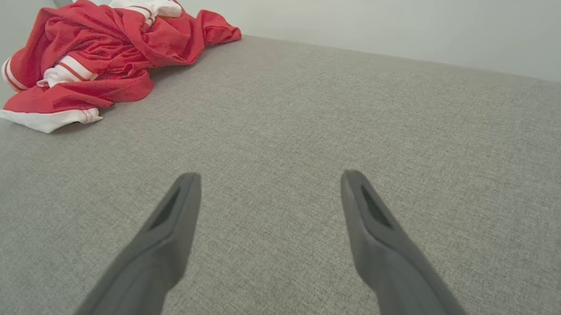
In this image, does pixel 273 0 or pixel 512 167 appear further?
pixel 273 0

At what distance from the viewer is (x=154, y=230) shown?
8.5 centimetres

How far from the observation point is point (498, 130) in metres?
0.24

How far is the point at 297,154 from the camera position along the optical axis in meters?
0.25

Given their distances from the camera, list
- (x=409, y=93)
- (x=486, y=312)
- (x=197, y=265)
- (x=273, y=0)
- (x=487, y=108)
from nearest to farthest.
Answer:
(x=486, y=312) → (x=197, y=265) → (x=487, y=108) → (x=409, y=93) → (x=273, y=0)

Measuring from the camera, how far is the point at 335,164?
0.759 feet

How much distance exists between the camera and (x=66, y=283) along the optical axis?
204mm

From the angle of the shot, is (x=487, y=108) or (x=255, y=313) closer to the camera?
(x=255, y=313)

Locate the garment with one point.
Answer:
(103, 55)

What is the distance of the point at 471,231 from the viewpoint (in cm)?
17.7

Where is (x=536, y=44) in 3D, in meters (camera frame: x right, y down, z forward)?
(0.309, -0.137, 0.417)

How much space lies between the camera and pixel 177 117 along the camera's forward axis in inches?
12.54

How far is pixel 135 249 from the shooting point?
0.08 meters

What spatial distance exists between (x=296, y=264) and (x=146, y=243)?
11.2cm

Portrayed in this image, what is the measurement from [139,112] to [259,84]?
0.394 ft

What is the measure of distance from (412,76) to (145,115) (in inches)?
9.99

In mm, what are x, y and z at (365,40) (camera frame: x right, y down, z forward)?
(134, -183, 554)
